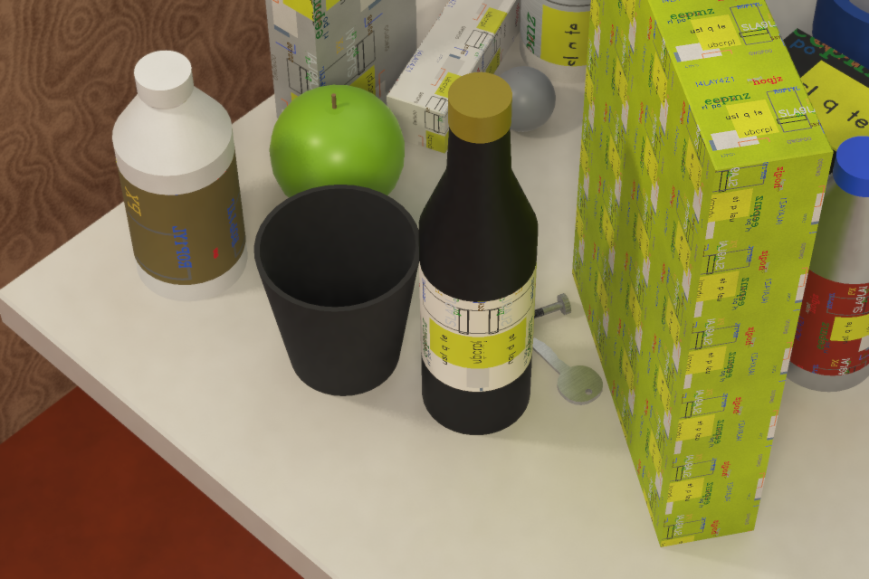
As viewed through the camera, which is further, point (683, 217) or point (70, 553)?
point (70, 553)

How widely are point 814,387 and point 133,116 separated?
1.310 ft

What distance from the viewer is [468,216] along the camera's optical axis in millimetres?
980

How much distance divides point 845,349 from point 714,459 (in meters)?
0.13

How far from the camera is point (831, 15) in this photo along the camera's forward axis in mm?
1258

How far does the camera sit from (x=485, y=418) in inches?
42.91

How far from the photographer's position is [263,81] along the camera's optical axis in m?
1.90

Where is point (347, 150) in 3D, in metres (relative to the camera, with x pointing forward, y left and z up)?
(1.149, 0.050, 0.079)

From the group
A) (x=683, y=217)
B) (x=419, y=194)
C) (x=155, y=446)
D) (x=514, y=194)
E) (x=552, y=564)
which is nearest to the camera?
(x=683, y=217)

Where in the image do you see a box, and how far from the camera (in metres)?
(695, 244), 0.883 metres

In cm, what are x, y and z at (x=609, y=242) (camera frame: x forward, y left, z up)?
(105.7, -9.1, 2.5)

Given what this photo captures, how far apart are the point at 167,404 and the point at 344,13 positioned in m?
0.25

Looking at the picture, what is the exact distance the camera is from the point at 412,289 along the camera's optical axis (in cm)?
107.7

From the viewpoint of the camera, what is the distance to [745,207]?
0.85 m

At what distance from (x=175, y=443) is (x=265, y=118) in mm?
247

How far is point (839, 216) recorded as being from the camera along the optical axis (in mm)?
1028

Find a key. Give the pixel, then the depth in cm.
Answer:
(571, 377), 112.2 cm

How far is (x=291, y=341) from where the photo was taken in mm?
1088

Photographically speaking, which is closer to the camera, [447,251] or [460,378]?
[447,251]
